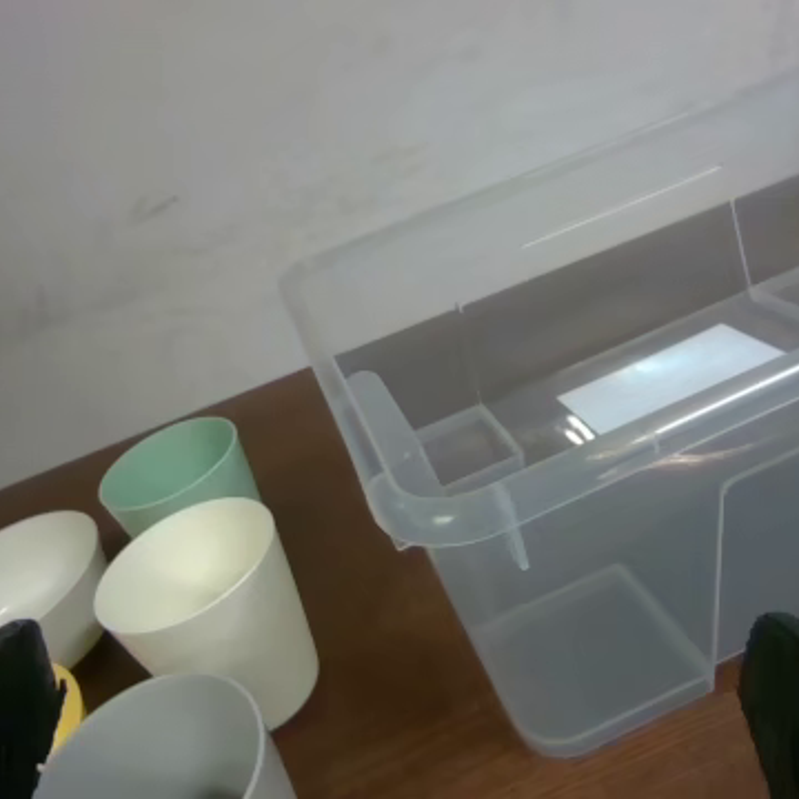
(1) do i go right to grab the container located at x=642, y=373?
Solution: Yes.
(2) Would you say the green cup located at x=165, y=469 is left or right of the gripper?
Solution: Left.
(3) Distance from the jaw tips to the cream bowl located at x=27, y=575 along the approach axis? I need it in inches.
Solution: 10.9 in.
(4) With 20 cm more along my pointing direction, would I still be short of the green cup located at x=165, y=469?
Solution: Yes.
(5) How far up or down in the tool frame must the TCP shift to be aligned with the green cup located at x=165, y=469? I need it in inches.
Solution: Down: 5.4 in.
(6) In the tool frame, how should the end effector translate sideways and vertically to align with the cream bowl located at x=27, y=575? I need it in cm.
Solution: Left: 23.3 cm / down: 21.8 cm.
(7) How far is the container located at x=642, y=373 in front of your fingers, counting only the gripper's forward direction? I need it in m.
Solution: 0.343 m.
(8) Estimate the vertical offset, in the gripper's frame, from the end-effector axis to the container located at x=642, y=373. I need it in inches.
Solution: Down: 4.4 in.
